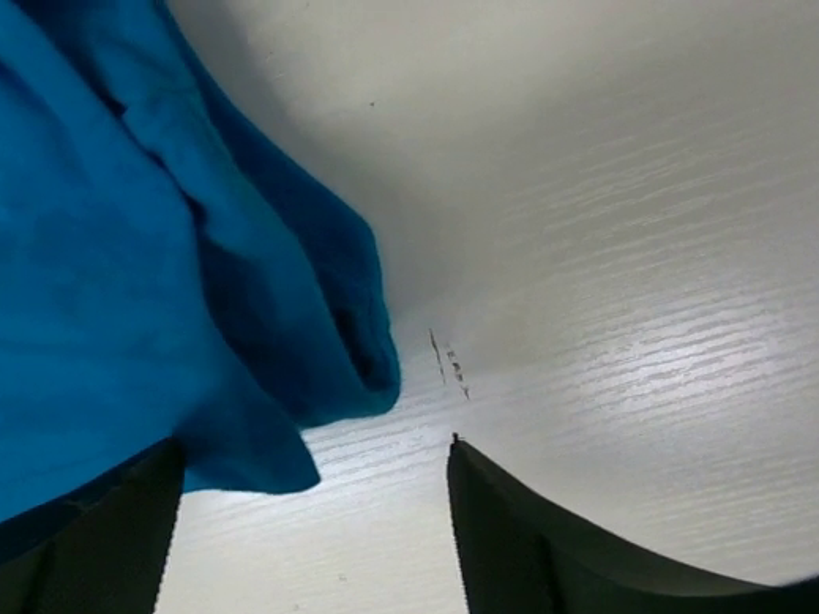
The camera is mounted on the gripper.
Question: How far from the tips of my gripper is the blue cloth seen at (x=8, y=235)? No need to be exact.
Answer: roughly 4 inches

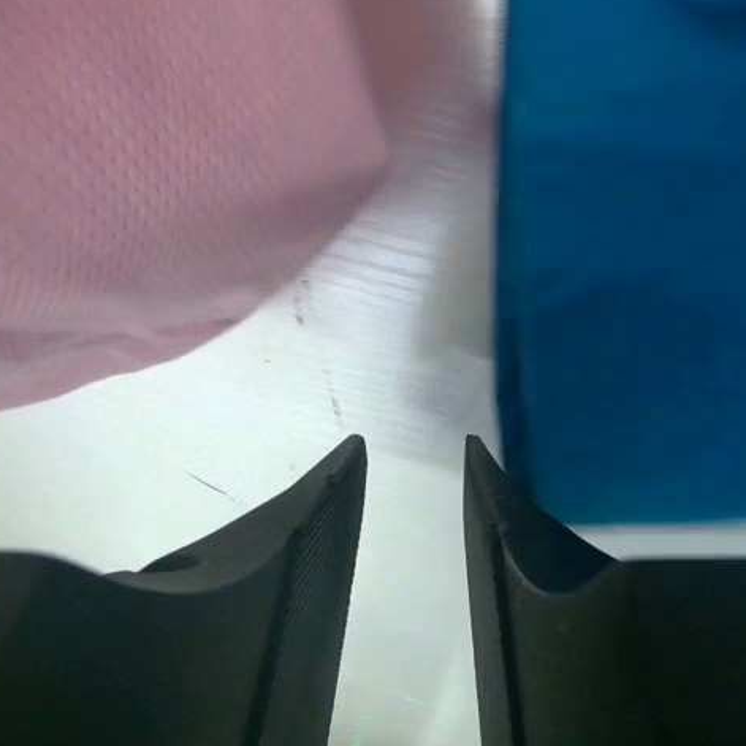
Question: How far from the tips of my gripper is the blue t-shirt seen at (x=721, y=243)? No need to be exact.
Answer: roughly 3 inches

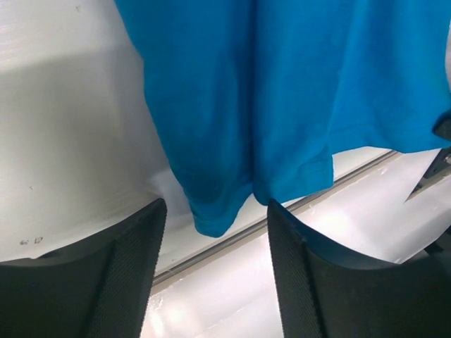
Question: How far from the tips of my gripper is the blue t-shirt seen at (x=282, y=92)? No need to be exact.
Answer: roughly 3 inches

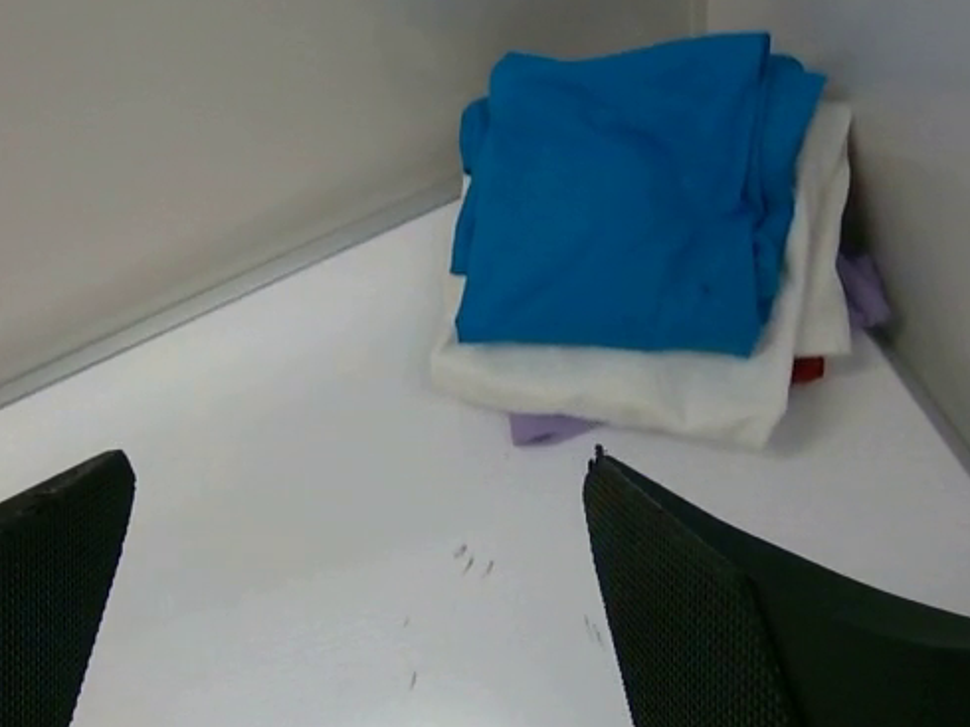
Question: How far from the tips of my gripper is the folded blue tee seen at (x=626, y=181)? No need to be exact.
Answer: roughly 15 inches

